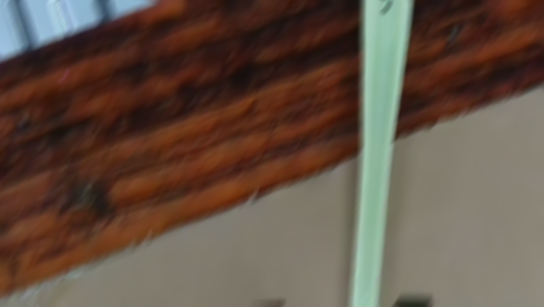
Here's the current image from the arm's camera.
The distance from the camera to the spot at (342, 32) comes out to 33.2 cm.
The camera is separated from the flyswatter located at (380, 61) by 32.0 cm.
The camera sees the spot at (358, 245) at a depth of 33.0 cm.
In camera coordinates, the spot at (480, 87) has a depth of 32.8 cm.
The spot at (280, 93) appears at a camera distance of 33.7 cm.
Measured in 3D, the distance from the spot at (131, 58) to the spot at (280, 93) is 7.0 cm.
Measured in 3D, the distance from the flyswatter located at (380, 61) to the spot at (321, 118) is 3.7 cm.
